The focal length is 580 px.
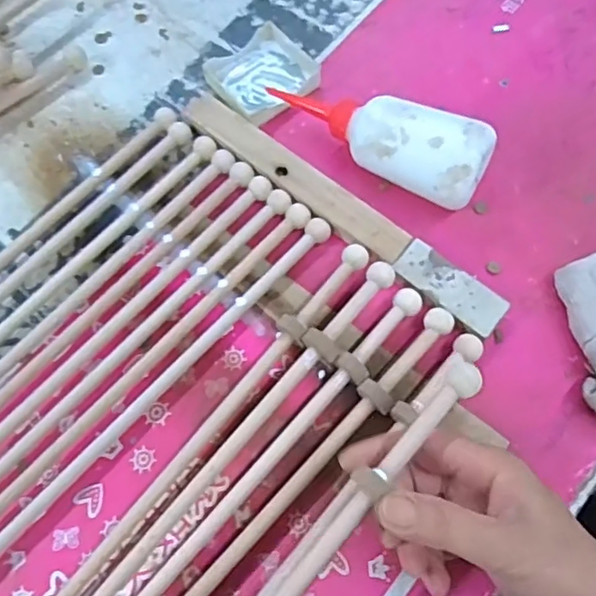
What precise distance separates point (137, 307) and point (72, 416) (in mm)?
88

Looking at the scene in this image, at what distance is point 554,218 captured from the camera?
0.433m

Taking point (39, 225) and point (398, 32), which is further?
point (398, 32)

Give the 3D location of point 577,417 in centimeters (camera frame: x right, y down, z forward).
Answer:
(18.4, 7.9, 37.8)

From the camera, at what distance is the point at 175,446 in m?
0.391

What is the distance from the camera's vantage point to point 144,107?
0.492m

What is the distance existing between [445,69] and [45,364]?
1.309 ft

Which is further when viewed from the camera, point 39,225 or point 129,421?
point 39,225

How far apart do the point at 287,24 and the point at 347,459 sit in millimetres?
388

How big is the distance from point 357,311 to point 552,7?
344mm

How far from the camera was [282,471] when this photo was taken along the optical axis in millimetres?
379

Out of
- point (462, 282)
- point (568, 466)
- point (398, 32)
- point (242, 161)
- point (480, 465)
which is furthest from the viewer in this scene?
point (398, 32)

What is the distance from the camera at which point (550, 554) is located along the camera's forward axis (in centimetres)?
26.9

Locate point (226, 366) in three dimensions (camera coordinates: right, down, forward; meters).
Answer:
(-0.051, 0.048, 0.408)

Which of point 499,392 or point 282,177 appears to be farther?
point 282,177

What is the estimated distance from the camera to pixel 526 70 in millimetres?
487

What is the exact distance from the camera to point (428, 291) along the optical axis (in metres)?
0.405

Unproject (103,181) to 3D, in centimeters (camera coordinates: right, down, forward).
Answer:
(-15.5, -9.3, 45.9)

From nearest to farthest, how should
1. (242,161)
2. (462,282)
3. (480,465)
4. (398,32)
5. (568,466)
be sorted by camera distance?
(480,465) < (568,466) < (462,282) < (242,161) < (398,32)

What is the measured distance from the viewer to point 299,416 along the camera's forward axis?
0.389m

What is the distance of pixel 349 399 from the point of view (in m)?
0.390

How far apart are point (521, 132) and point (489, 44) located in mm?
93

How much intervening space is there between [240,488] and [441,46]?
1.310 feet
